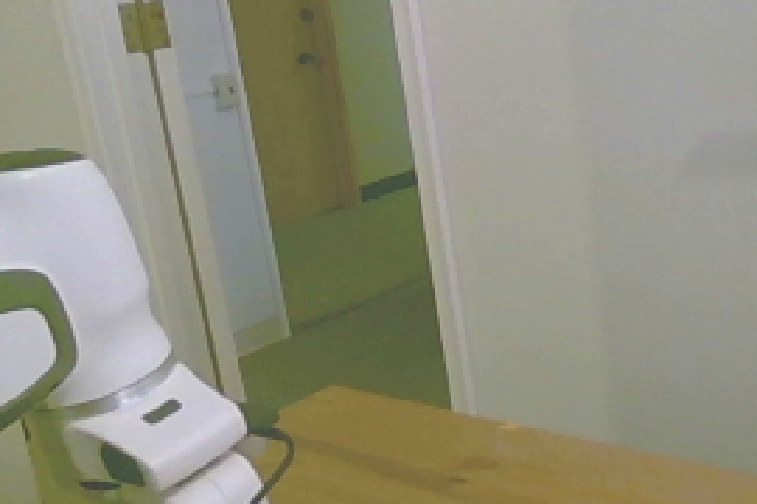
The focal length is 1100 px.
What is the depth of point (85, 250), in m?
0.576
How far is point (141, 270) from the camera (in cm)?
61.1
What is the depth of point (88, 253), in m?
0.577
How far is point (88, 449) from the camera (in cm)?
59.5
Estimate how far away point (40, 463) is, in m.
0.694
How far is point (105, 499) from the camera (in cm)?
65.9
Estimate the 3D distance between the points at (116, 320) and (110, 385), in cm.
3.5
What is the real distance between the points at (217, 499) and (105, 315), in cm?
11.5
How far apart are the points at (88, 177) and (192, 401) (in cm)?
13.4
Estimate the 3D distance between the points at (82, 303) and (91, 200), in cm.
5.5
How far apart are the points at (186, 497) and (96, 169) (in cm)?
18.2
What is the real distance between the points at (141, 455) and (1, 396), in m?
0.079
